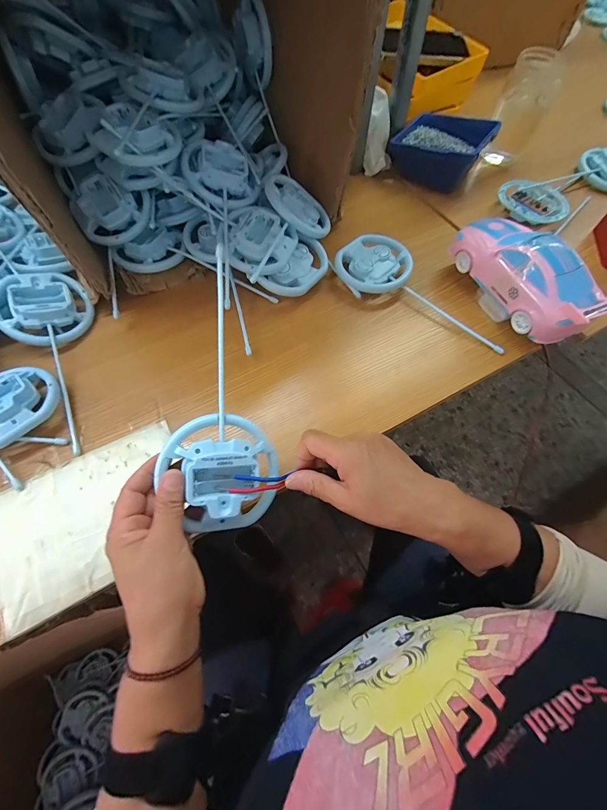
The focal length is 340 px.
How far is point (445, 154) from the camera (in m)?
0.528
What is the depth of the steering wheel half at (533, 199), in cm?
52.4
